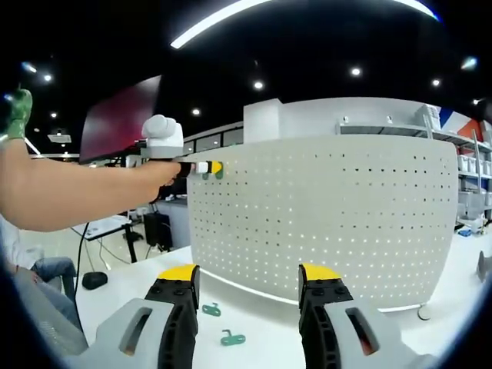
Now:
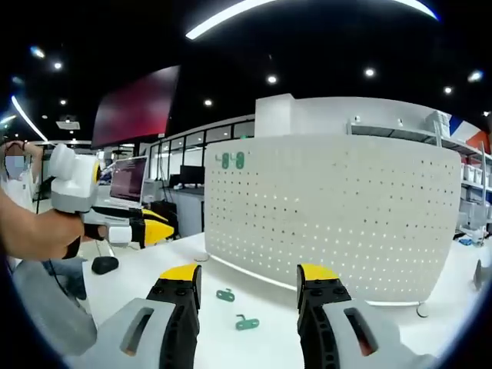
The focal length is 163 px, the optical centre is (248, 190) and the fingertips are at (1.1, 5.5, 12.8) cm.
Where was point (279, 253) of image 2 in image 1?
[266, 265]
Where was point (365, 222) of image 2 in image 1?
[360, 227]
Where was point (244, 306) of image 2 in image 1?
[230, 321]
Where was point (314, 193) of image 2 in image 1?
[304, 199]
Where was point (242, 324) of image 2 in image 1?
[227, 339]
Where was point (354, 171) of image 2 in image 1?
[346, 173]
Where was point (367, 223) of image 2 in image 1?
[362, 228]
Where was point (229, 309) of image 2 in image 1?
[215, 324]
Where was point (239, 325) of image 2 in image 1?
[225, 341]
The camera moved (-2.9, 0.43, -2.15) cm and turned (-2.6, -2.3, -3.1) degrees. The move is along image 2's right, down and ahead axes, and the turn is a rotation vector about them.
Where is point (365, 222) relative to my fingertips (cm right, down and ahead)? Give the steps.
Match in image 1: (360, 227)
Lens distortion: too large to triangulate
Depth ≈ 25.6 cm
Right of the camera ≈ 23.0 cm
Down from the camera ≈ 6.4 cm
From the fingertips = (right, down, depth) - fingertips = (23.0, 6.4, 25.6) - (1.1, 5.5, 12.8) = (21.9, 0.9, 12.8) cm
Is that point where the fingertips would close? no
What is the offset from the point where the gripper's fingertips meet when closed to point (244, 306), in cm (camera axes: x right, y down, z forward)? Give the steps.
Match in image 1: (230, 321)
Lens distortion: too large to triangulate
Depth ≈ 28.6 cm
Right of the camera ≈ -0.9 cm
Down from the camera ≈ 25.2 cm
From the fingertips = (right, down, depth) - fingertips = (-0.9, 25.2, 28.6) - (1.1, 5.5, 12.8) = (-2.0, 19.7, 15.8) cm
Is that point where the fingertips would close? no
